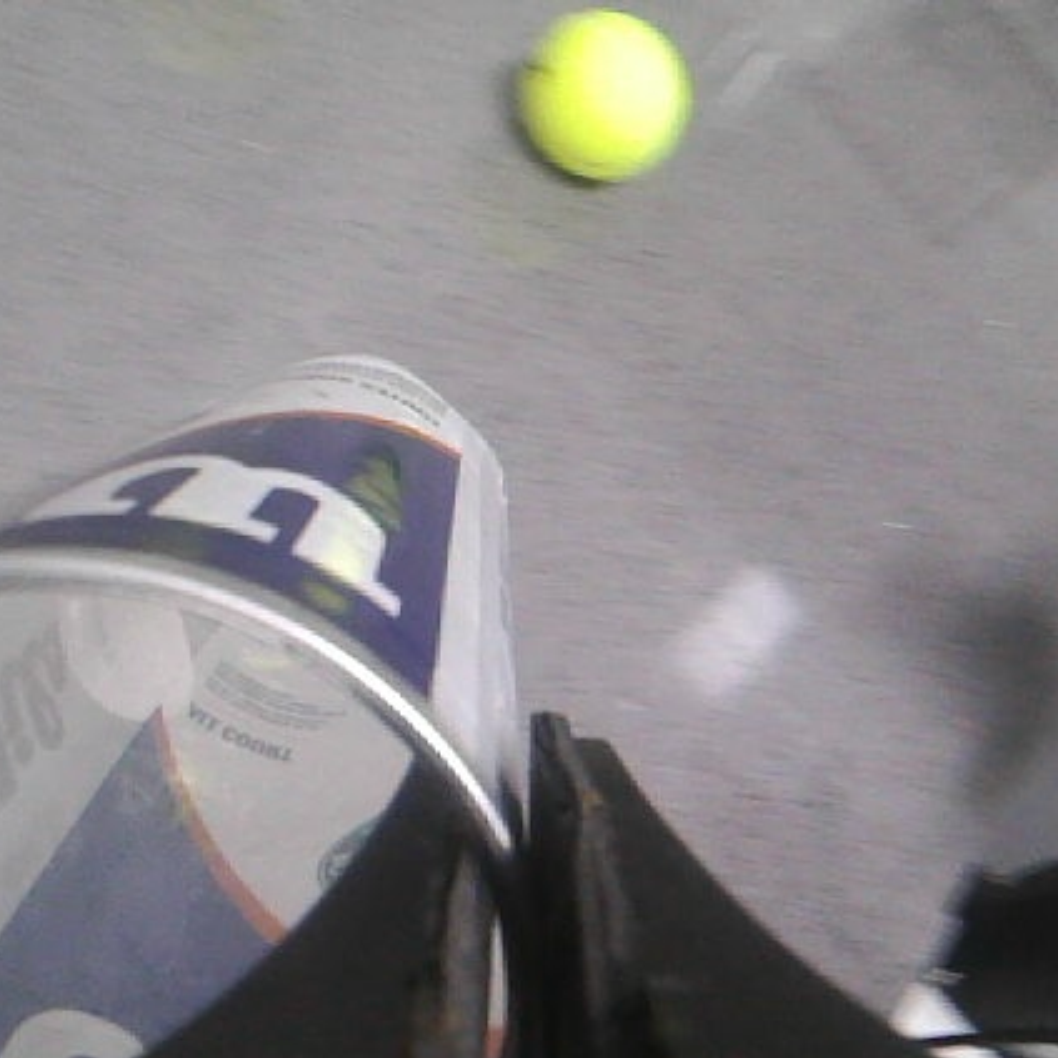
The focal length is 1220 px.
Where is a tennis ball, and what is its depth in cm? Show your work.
Pixel: (606, 86)
Endpoints: (536, 52), (677, 143)
Size in pixels = sqrt((677 - 536)^2 + (143 - 52)^2) = 168 px
Actual size: about 7.0 cm
Depth = focal length * actual size / size in pixels = 1220 * 7.0 / 168 = 50.8 cm
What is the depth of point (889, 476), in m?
0.565
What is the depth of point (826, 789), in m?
0.460
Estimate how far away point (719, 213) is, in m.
0.585
